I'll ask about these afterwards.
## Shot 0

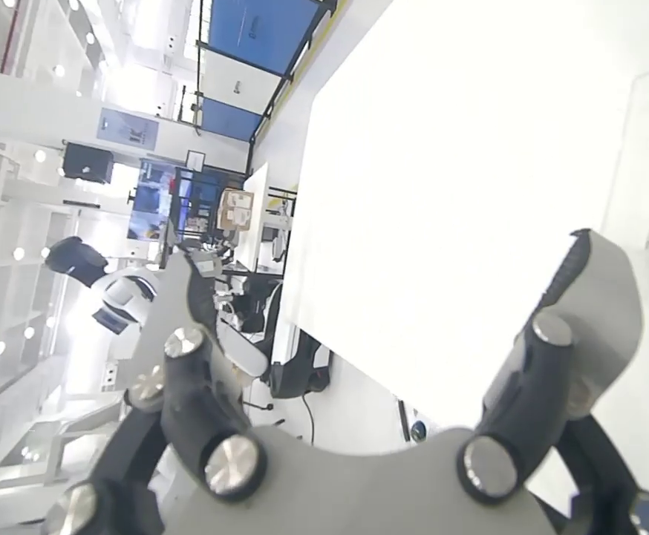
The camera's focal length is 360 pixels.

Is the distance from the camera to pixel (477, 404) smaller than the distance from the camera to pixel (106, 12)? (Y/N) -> Y
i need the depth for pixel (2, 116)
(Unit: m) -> 4.7
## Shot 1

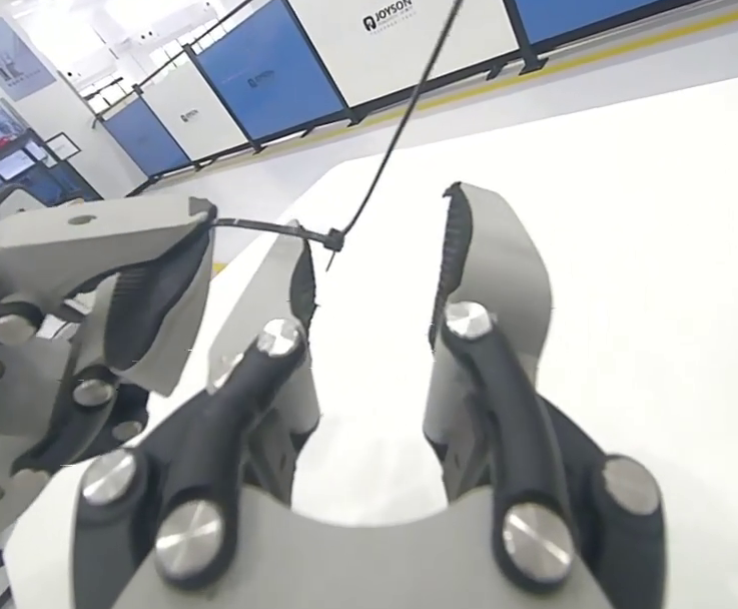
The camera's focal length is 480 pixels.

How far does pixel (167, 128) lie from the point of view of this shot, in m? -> 4.2
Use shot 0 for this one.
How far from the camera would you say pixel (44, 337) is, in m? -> 5.8
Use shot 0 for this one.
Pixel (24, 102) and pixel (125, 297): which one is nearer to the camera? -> pixel (125, 297)
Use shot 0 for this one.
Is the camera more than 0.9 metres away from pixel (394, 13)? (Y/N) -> N
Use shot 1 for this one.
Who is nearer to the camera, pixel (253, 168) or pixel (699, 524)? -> pixel (699, 524)
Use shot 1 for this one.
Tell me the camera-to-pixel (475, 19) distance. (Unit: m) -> 2.2
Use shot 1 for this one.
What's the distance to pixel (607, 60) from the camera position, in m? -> 1.8
